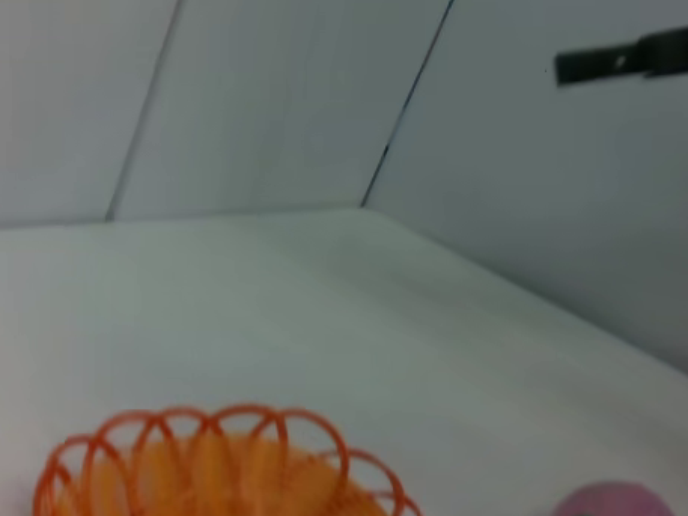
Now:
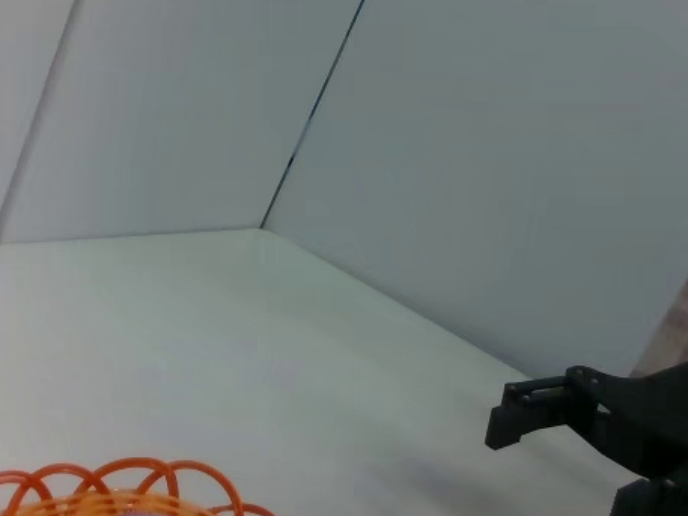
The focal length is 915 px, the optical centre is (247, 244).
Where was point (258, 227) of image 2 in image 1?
[358, 206]
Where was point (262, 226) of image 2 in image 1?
[363, 205]
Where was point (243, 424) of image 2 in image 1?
[346, 386]
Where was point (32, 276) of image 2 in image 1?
[145, 250]
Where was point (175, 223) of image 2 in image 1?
[276, 202]
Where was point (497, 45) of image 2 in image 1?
[598, 17]
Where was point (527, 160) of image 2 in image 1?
[631, 132]
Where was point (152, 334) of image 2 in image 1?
[258, 304]
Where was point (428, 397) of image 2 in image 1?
[529, 368]
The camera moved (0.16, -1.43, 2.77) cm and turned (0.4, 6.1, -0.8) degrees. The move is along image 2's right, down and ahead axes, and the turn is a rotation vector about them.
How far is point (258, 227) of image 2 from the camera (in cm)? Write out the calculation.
Match in image 1: (358, 206)
Lens distortion: small
Corrected for the turn = (358, 206) rotated by (-0.4, -6.1, 0.8) degrees = (261, 214)
Disparity in y = 214 - 227 = -13 px
Pixels from centre = 214 - 244 = -30 px
Depth = (focal length * move down - pixels from centre * move ahead) / disparity = (915 * (-1.43) - (-30) * 2.77) / (-13) = (-1308.45 - (-83.1)) / (-13) = -1225.35 / (-13) = 94.3 cm
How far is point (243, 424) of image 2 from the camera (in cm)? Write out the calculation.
Match in image 1: (346, 386)
Lens distortion: small
Corrected for the turn = (346, 386) rotated by (-0.4, -6.1, 0.8) degrees = (246, 392)
Disparity in y = 392 - 424 = -32 px
Pixels from centre = 392 - 244 = 148 px
Depth = (focal length * move down - pixels from centre * move ahead) / disparity = (915 * (-1.43) - 148 * 2.77) / (-32) = (-1308.45 - 409.96) / (-32) = -1718.41 / (-32) = 53.7 cm
